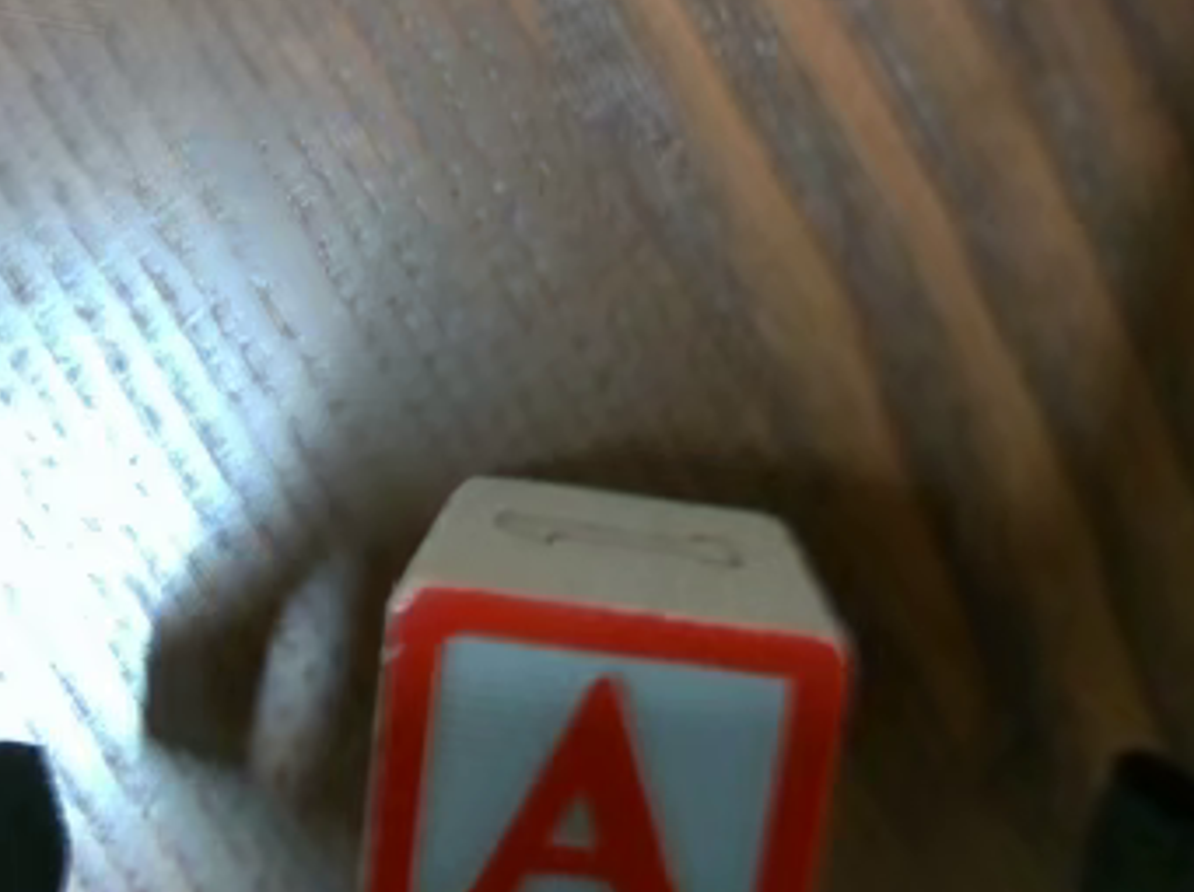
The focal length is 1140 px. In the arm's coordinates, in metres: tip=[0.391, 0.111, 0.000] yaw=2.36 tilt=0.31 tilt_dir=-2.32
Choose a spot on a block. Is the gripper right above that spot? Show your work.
Block: at (611, 704)
Going straight down, the gripper lands at: (550, 809)
Offset right in the image ≈ 0.004 m
Offset up in the image ≈ 0.017 m
Image right, in the arm's axes = (cos(yaw), sin(yaw)) = (cos(2.36), sin(2.36)) = (-0.710, 0.704)
Image up, in the arm's axes = (-sin(yaw), cos(yaw)) = (-0.704, -0.710)
Move = offset right · image right + offset up · image up = 0.004 · (-0.710, 0.704) + 0.017 · (-0.704, -0.710) = (-0.015, -0.009) m
New position = tip + move = (0.391, 0.111) + (-0.015, -0.009) = (0.376, 0.102) m
Distance to move = √((-0.015)² + (-0.009)²) = 0.017 m
Lined up (within 0.02 m)? 0.017 < 0.02, so yes
